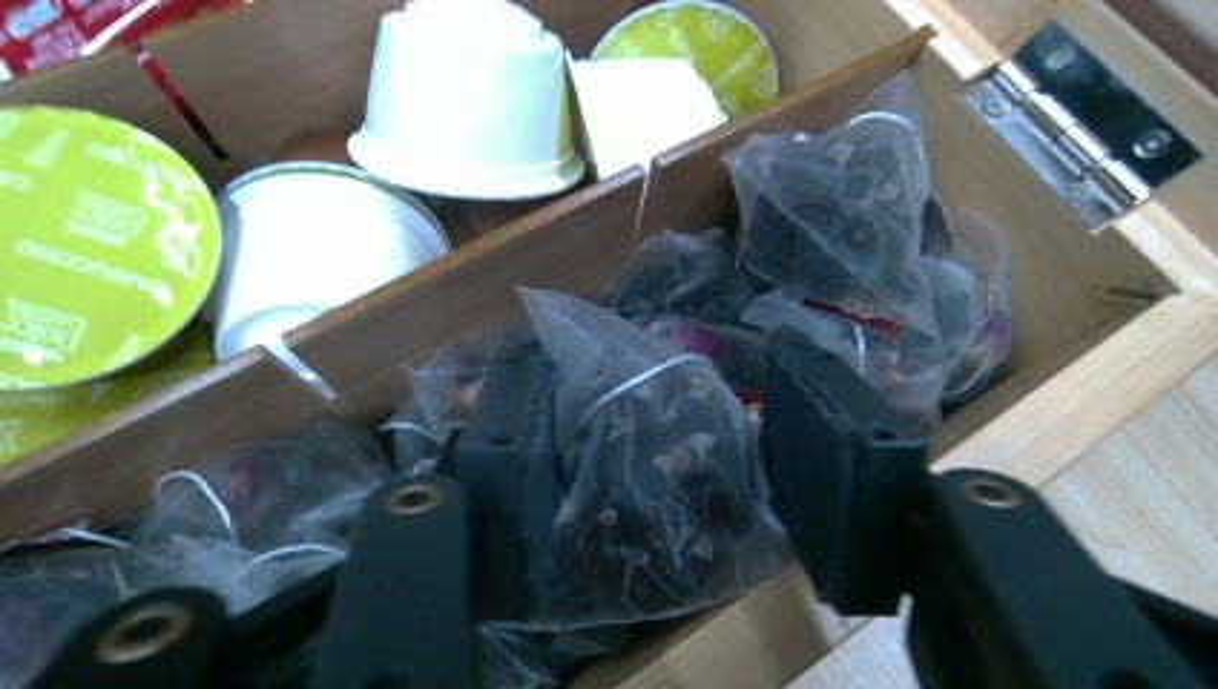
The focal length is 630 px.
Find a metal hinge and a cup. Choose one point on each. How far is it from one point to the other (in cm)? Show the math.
Metal hinge: pixel (1093, 139), depth ~ 12.1 cm
Cup: pixel (463, 136), depth ~ 12.3 cm
Difference across the image ~ 12.3 cm
Depth difference = 12.3 - 12.1 = 0.2 cm
Total distance = sqrt(difference across the image**2 + depth difference**2) = sqrt(12.3**2 + 0.2**2) = 12.3 cm
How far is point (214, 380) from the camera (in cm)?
9.3
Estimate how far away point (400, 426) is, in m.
0.12
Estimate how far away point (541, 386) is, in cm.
8.2
